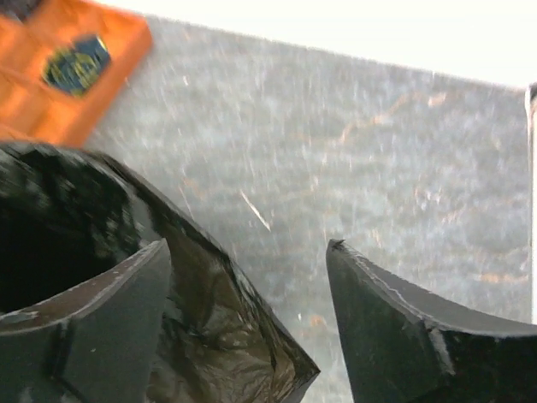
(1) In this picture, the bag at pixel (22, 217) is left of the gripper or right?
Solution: left
